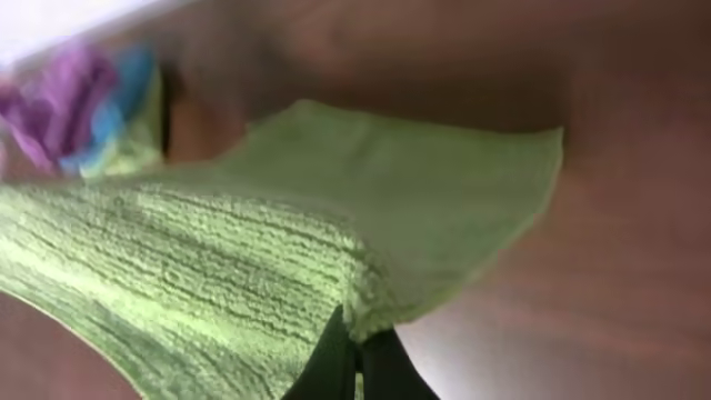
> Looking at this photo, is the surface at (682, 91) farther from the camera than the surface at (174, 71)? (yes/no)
No
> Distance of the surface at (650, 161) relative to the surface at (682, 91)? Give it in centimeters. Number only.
4.3
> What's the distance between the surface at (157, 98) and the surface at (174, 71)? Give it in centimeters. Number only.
4.1
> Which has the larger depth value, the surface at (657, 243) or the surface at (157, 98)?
surface at (157, 98)
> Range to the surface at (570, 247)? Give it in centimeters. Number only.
22.9
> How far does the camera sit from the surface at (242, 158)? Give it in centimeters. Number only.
23.6
